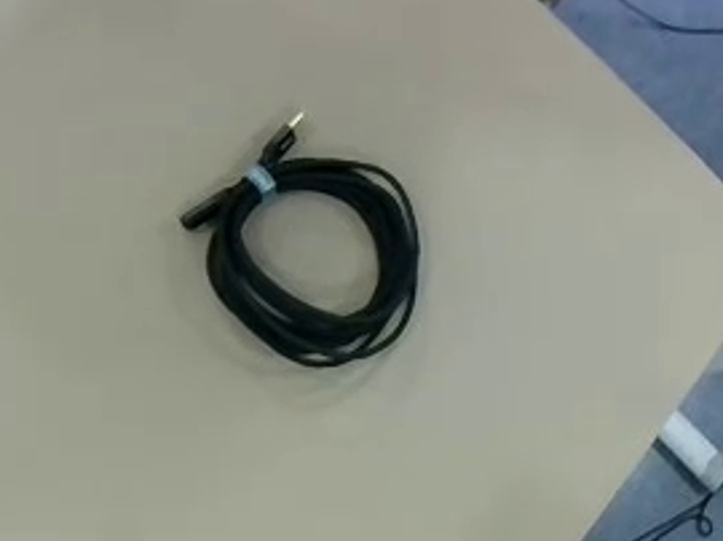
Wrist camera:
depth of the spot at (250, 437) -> 21.4 inches.
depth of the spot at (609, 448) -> 23.4 inches.
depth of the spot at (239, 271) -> 21.3 inches.
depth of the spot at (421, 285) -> 23.2 inches.
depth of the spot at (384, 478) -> 21.9 inches.
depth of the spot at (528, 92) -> 25.3 inches.
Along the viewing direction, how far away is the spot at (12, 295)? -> 20.9 inches.
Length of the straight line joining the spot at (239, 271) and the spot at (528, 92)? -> 9.4 inches.
